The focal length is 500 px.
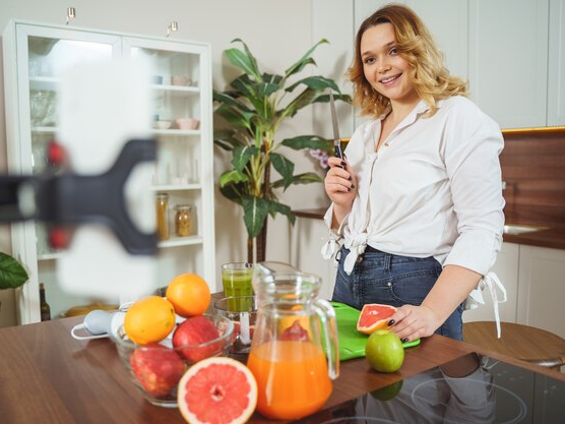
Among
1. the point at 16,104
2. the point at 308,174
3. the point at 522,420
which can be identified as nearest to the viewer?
the point at 522,420

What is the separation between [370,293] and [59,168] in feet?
3.96

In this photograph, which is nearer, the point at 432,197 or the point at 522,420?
the point at 522,420

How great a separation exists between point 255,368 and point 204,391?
0.08 meters

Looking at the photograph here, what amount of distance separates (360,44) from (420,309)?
841mm

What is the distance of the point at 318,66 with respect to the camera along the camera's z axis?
3.76 metres

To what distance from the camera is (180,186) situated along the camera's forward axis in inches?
113

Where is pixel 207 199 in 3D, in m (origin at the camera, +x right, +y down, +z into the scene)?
(-0.46, -0.07, 3.08)

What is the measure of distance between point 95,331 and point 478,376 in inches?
30.7

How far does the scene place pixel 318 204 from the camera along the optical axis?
159 inches

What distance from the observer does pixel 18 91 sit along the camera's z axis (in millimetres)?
2436

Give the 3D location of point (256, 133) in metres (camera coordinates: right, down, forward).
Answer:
(-0.17, -0.51, 3.26)

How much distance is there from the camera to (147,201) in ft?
0.78

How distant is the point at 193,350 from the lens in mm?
713

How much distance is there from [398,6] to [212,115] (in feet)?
6.86

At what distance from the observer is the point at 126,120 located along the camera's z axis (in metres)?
0.21

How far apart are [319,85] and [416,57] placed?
1.87m

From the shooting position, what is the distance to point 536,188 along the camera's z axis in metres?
2.82

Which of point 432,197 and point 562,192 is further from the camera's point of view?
point 562,192

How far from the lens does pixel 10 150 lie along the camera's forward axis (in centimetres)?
257

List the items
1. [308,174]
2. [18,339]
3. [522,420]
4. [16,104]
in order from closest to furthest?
[522,420]
[18,339]
[16,104]
[308,174]

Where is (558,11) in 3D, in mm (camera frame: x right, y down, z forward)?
(1272, -923, 2326)

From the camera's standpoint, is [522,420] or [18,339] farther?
[18,339]
